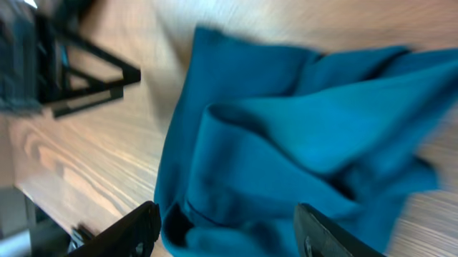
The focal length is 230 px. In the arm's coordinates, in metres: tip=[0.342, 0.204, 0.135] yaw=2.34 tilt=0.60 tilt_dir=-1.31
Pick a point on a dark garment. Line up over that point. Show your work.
Dark garment: pixel (301, 124)
Going straight down, the gripper lands at: (304, 147)
Gap right in the picture ≈ -0.003 m
Gap up in the picture ≈ 0.021 m
Picture right, in the arm's axes = (cos(yaw), sin(yaw)) = (cos(2.34), sin(2.34)) = (-0.696, 0.718)
Picture up, in the arm's axes = (-sin(yaw), cos(yaw)) = (-0.718, -0.696)
Move = gap right · picture right + gap up · picture up = -0.003 · (-0.696, 0.718) + 0.021 · (-0.718, -0.696) = (-0.013, -0.017) m
Target = tip + move = (0.342, 0.204) + (-0.013, -0.017) = (0.329, 0.187) m
Distance to move = √((-0.013)² + (-0.017)²) = 0.021 m
Lined up already (within 0.02 m)? 0.021 ≥ 0.02, so no
